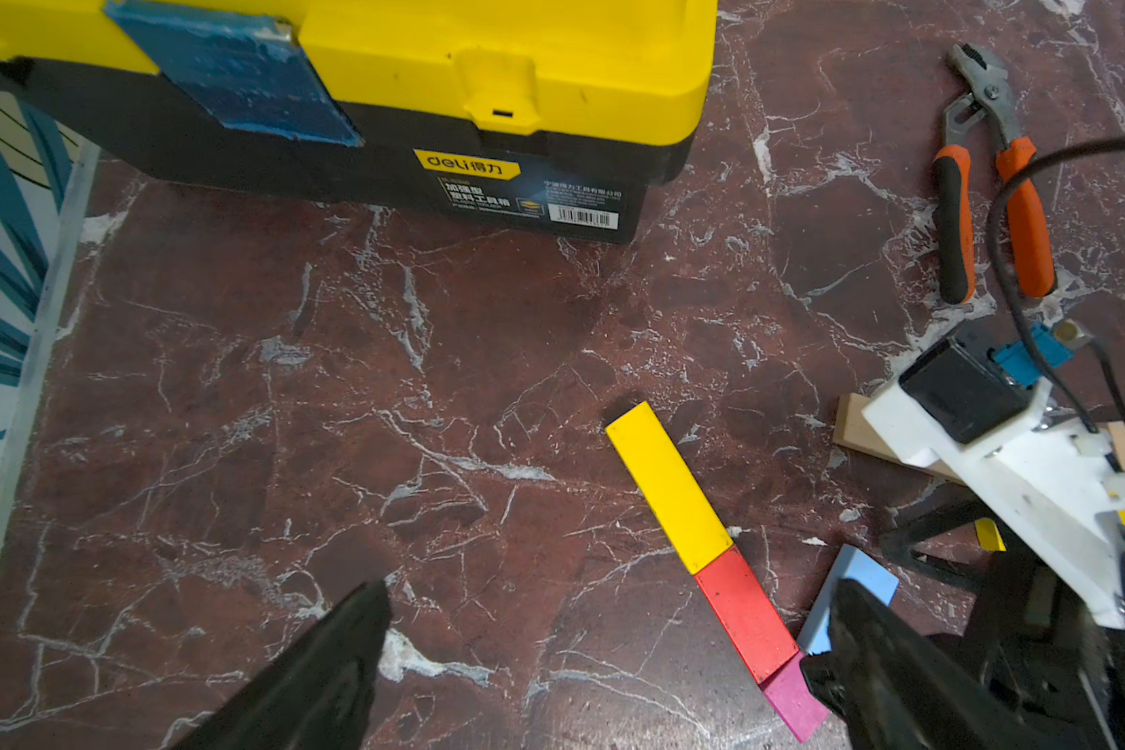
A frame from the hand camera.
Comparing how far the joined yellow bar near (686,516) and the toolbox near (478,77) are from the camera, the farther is the joined yellow bar.
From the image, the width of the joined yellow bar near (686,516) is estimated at 2.9 centimeters.
